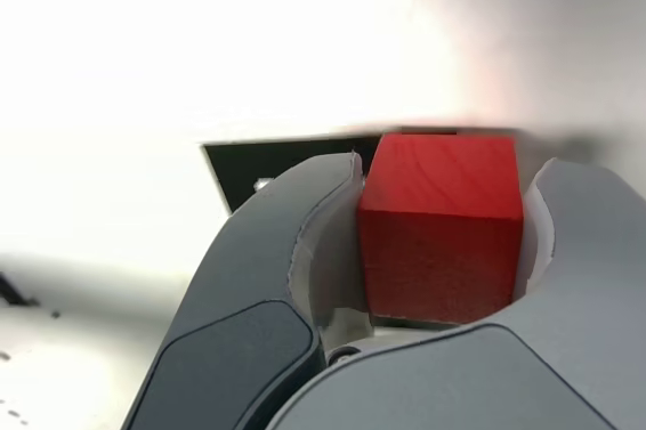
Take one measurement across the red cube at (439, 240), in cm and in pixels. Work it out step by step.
Real size ≈ 5.4 cm
Edge pixels: (437, 321), (442, 133)
Apparent size = √((442 - 437)² + (321 - 133)²) = 188 px
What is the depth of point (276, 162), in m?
0.170
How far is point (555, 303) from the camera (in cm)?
6.5
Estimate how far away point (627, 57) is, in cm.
12.3
